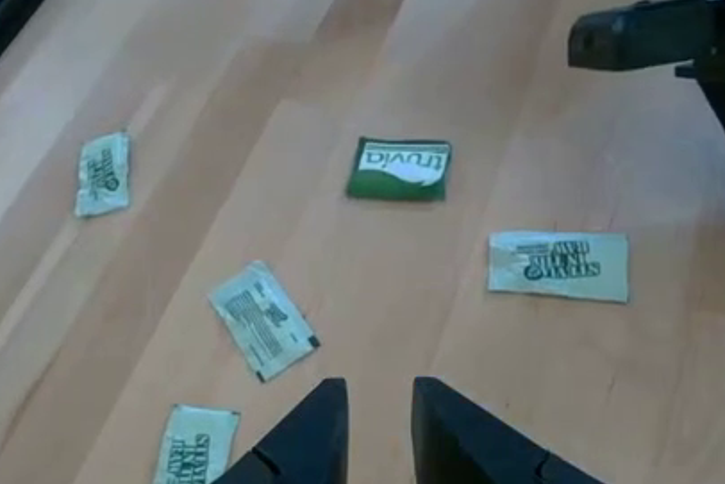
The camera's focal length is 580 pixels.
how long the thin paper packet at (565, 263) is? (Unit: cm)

6 cm

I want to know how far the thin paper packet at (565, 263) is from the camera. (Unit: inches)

11 in

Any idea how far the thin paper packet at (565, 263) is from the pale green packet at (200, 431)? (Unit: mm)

191 mm

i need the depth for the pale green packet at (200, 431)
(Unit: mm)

274 mm

